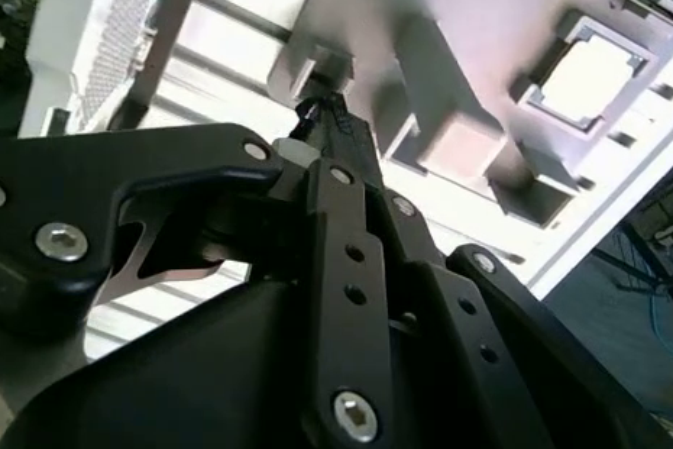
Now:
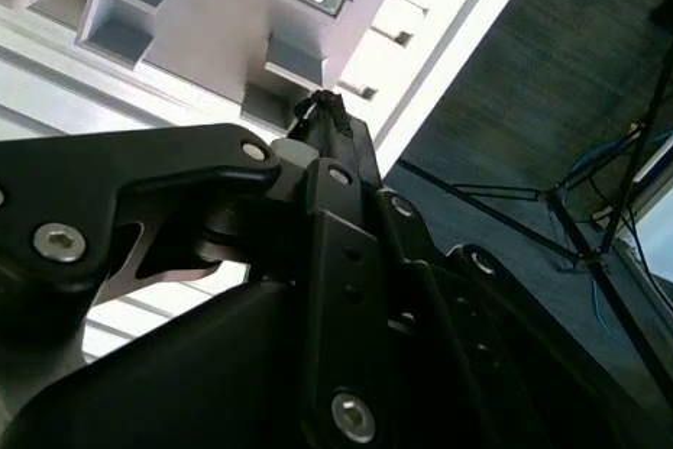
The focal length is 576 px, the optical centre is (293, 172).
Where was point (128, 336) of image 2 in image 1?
hidden
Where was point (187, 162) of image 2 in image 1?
on the gripper
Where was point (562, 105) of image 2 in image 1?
hidden
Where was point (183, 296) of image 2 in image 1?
hidden
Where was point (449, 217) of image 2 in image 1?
hidden
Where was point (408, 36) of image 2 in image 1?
[633, 140]
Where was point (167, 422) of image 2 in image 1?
on the gripper
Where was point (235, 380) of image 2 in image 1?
on the gripper
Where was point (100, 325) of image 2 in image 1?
hidden
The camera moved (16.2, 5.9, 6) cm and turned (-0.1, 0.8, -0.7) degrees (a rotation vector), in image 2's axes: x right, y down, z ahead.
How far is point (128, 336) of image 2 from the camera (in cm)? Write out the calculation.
In image 1: hidden, so can't triangulate
Depth ~ 47.5 cm
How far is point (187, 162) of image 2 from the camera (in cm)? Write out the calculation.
In image 1: it moves with the camera, so can't triangulate
Depth ~ 10.3 cm
